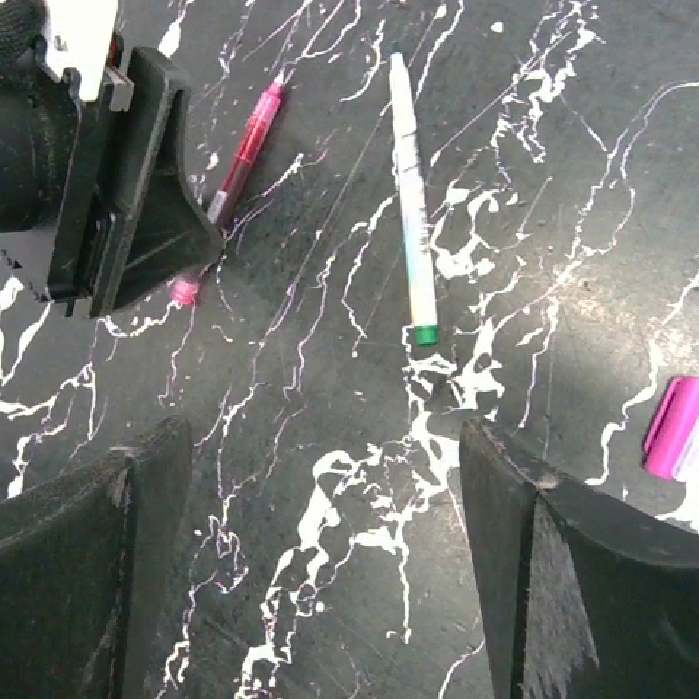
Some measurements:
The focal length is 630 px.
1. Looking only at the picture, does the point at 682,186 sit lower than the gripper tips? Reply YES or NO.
NO.
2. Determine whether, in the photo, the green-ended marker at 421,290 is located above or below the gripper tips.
In the photo, the green-ended marker at 421,290 is above the gripper tips.
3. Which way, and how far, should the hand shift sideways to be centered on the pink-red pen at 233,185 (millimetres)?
Just about 49 millimetres left.
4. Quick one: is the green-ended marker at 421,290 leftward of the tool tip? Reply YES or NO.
NO
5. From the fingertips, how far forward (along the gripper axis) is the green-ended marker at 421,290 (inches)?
About 4.7 inches, forward only.
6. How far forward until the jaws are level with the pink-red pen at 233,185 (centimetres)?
17.7 centimetres.
